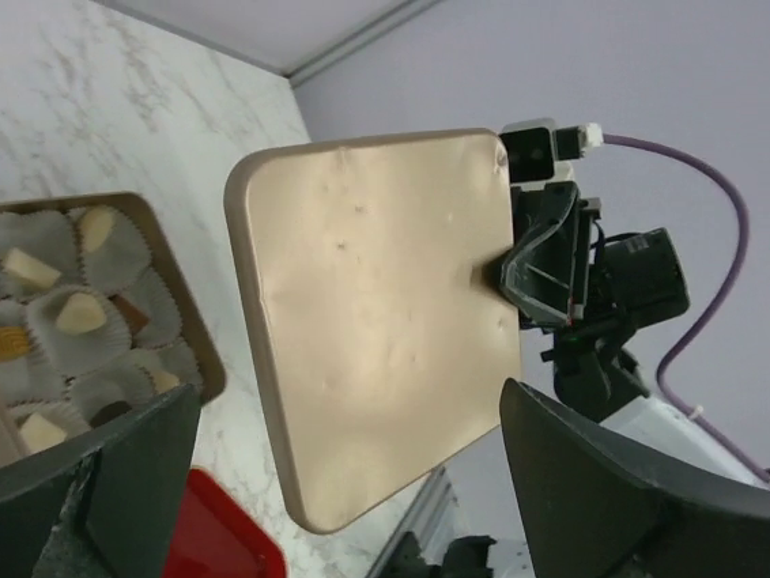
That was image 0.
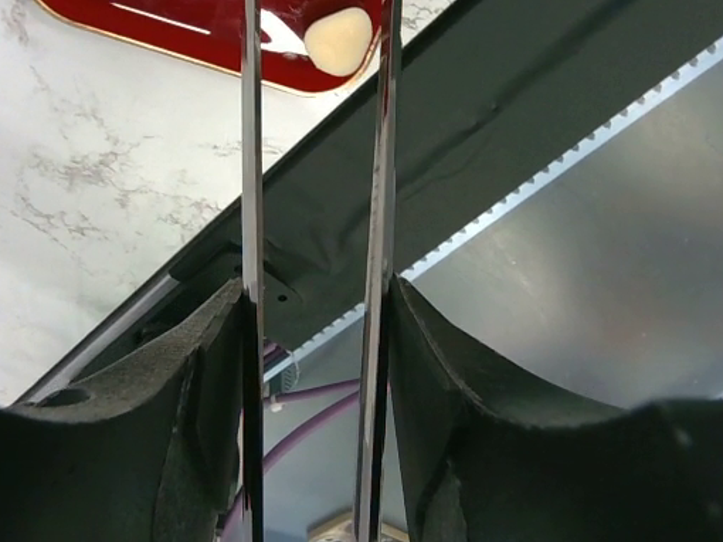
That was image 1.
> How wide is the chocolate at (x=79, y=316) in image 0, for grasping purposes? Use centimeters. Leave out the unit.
3.3
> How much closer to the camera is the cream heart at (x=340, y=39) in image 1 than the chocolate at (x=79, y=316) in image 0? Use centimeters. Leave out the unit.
12.1
